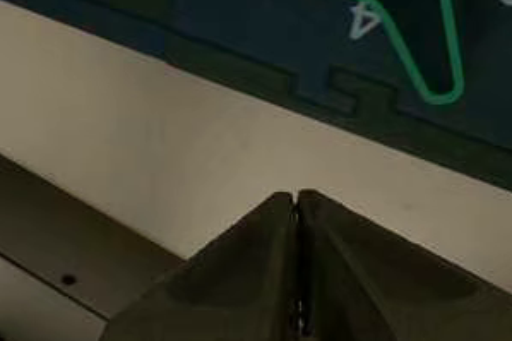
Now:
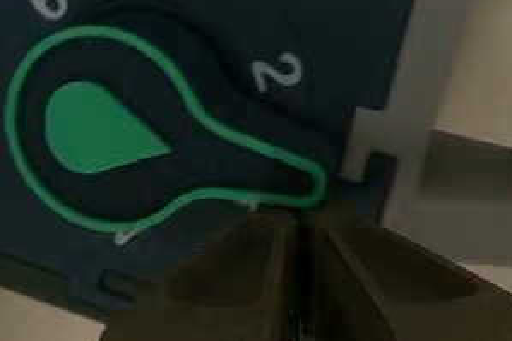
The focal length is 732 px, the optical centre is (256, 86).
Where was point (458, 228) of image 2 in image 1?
out of view
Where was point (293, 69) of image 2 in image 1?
out of view
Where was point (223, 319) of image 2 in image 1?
on the gripper
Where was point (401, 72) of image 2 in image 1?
out of view
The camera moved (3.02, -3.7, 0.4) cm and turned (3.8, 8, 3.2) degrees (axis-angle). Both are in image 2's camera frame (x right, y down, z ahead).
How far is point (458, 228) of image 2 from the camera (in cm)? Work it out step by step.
In image 1: out of view, so can't triangulate
Depth ≈ 14.8 cm
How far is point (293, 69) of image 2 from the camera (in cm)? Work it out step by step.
In image 1: out of view, so can't triangulate
Depth ≈ 14.7 cm
